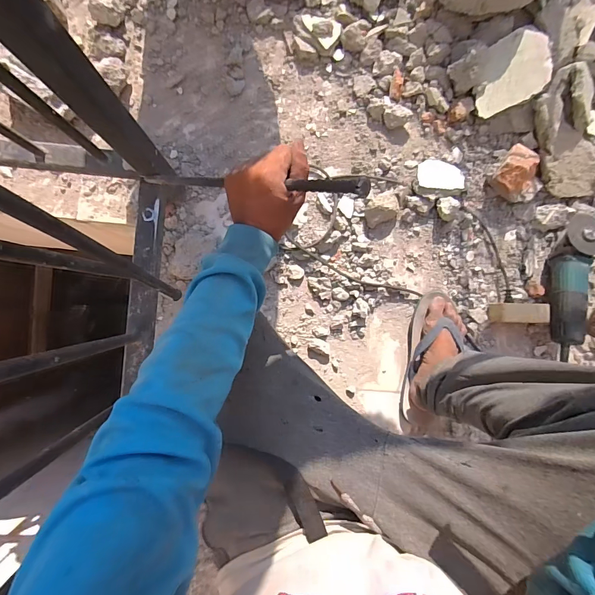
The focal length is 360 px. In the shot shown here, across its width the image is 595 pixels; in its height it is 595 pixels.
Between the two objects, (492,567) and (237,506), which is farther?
(237,506)

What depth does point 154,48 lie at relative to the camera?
74.5 cm

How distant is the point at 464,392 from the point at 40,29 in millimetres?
687

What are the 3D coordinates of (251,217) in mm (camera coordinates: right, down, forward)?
(-50, -87, 386)

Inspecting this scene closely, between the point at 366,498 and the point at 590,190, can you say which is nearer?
the point at 366,498

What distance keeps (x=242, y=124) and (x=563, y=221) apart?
71.5 centimetres

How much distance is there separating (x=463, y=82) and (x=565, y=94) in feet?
0.674

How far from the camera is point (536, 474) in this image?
0.354 metres

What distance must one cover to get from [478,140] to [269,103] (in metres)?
0.461

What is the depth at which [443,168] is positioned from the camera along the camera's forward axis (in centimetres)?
76.0

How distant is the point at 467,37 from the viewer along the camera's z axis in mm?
764

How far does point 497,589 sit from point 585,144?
0.836m

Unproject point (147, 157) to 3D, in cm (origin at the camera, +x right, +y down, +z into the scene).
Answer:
(-22.3, -20.8, 52.9)

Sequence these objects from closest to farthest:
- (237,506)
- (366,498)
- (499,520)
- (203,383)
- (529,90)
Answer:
1. (203,383)
2. (499,520)
3. (366,498)
4. (237,506)
5. (529,90)

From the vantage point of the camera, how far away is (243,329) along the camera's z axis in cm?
36.3

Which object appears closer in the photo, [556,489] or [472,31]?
[556,489]

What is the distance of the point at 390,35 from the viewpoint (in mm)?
753

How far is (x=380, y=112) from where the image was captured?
0.761 meters

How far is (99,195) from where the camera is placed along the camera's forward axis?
73.2 cm

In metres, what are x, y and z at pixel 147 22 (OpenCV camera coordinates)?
(-0.312, -0.572, 0.741)

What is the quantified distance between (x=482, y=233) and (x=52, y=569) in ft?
2.775

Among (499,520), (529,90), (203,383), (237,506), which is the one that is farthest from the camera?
(529,90)

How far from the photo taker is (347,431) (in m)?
0.442
